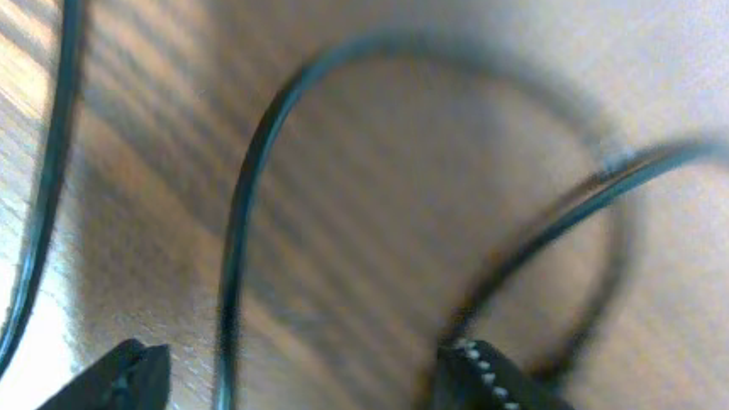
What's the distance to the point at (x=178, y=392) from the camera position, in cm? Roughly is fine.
It's about 13 centimeters away.

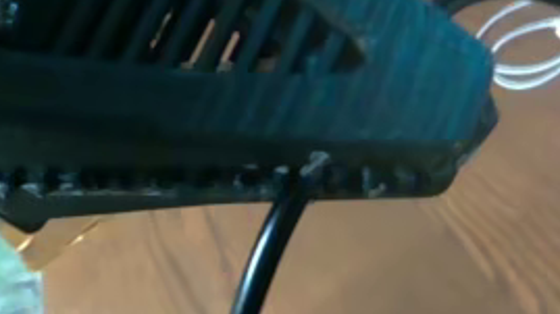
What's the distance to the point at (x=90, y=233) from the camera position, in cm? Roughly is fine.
It's about 94 centimeters away.

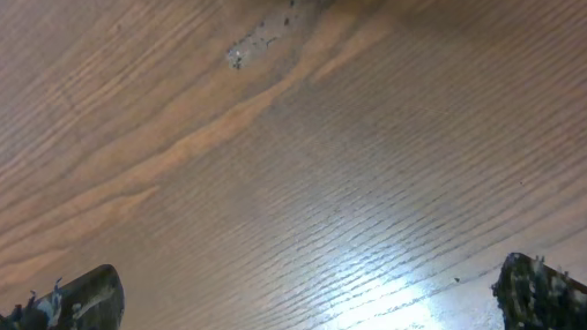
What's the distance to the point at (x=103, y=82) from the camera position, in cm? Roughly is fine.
It's about 28 centimeters away.

